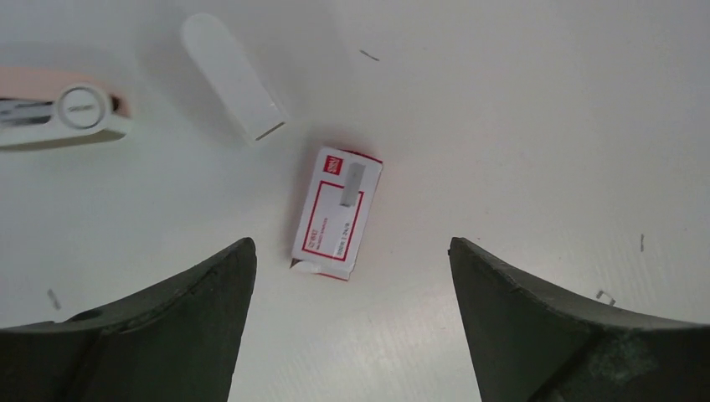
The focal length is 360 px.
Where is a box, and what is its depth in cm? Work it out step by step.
Position in the image: (346, 172)
Opposite edges: (319, 273), (352, 151)
Span in the image = sqrt((352 - 319)^2 + (273 - 151)^2) = 126 px
Actual span: about 7.7 cm
Depth = focal length * actual span / span in the image = 360 * 7.7 / 126 = 22.0 cm
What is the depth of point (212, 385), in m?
0.103
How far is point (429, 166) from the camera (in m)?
0.230
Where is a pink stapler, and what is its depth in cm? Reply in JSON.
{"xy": [60, 106], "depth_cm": 17.8}
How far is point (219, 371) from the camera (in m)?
0.109
